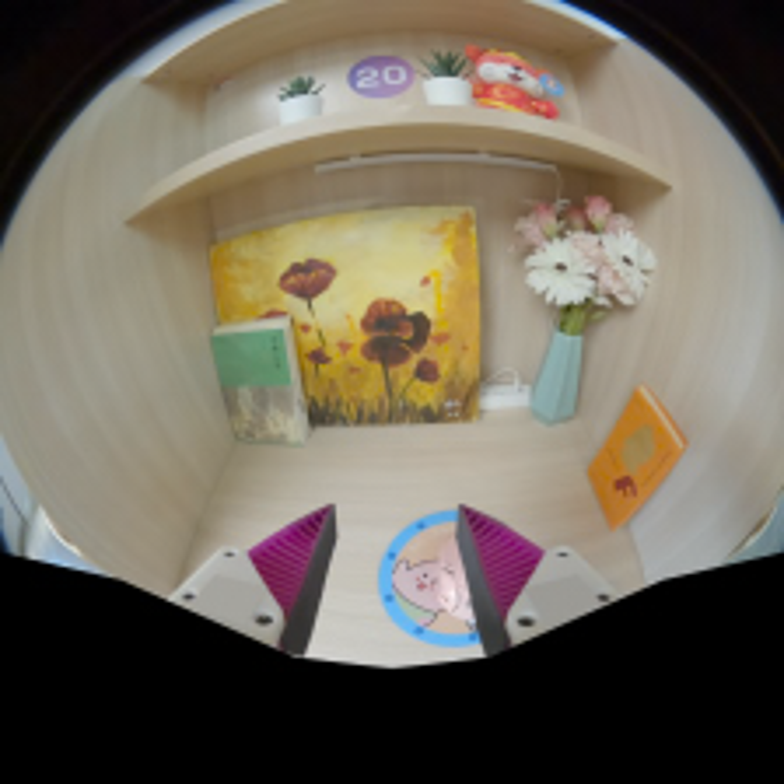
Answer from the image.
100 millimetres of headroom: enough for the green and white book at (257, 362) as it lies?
No.
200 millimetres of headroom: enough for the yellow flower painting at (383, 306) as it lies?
No.
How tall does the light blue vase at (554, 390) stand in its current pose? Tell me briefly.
The light blue vase at (554, 390) stands 189 millimetres high.
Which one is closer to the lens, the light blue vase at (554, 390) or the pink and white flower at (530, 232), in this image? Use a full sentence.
Between the light blue vase at (554, 390) and the pink and white flower at (530, 232), the one that comes first in depth is the pink and white flower.
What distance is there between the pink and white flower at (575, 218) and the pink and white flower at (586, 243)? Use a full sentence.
The vector from the pink and white flower at (575, 218) to the pink and white flower at (586, 243) has a length of 70 millimetres.
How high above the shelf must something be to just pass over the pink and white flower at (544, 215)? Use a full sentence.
Measured up from the shelf, the highest point of the pink and white flower at (544, 215) is at 408 millimetres.
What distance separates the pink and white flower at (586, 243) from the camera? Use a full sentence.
The distance from the camera to the pink and white flower at (586, 243) comes out to 328 millimetres.
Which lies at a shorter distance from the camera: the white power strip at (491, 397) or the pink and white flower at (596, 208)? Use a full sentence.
Weighing the white power strip at (491, 397) against the pink and white flower at (596, 208) for camera distance, the nearer is the pink and white flower.
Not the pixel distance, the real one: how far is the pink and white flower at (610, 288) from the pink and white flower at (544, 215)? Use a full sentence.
Measured in 3D, the distance from the pink and white flower at (610, 288) to the pink and white flower at (544, 215) is 145 millimetres.
